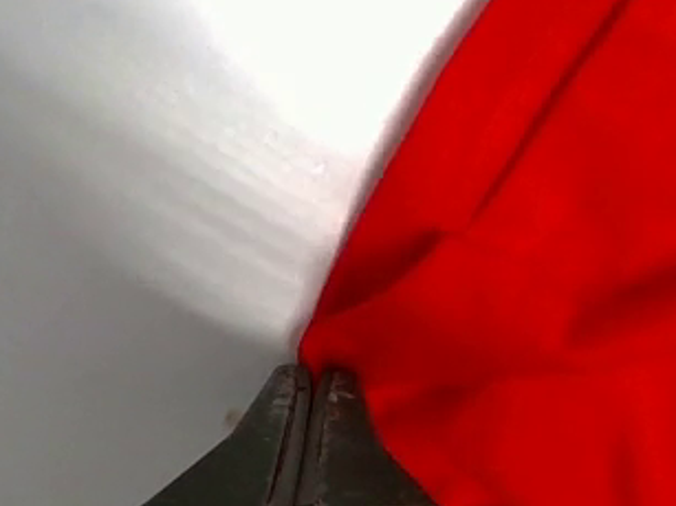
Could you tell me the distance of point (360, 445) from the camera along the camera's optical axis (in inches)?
4.12

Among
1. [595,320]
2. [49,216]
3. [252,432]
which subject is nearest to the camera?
[252,432]

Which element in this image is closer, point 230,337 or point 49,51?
point 49,51

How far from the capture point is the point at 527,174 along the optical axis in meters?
0.147

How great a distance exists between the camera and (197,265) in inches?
5.51

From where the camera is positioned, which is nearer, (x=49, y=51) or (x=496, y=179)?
(x=49, y=51)

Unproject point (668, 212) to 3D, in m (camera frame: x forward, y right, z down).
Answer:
(0.153, 0.059, -0.007)

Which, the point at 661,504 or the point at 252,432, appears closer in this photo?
the point at 252,432

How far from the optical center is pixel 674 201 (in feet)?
0.502

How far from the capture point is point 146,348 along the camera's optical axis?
143 millimetres

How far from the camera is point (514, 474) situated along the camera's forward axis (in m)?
0.162

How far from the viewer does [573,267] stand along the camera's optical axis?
0.153m

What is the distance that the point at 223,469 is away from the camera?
9.6 cm

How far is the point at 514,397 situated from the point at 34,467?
0.085 meters

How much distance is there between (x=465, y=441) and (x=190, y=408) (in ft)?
0.167

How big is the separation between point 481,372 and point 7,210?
84mm

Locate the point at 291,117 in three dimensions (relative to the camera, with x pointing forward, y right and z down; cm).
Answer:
(13.5, -0.7, -2.1)

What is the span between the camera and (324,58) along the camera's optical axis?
0.134m

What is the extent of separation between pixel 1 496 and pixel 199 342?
1.71 inches

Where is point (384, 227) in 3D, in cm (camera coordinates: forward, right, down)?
(14.4, 0.8, -0.4)

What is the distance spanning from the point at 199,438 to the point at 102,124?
0.057 m

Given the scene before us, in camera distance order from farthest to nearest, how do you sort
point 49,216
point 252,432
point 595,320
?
point 595,320, point 49,216, point 252,432

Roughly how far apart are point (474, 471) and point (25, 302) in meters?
0.086
